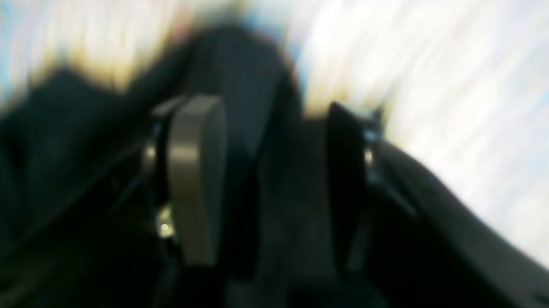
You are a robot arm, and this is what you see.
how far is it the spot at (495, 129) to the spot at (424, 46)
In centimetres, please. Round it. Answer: Close to 5 cm.
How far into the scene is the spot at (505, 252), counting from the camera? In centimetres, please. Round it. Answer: 6 cm from the camera.
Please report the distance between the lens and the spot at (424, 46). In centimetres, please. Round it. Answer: 20 cm.
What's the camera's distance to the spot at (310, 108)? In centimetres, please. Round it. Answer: Depth: 20 cm.
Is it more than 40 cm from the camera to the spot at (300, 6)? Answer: no
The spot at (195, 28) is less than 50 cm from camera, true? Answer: yes
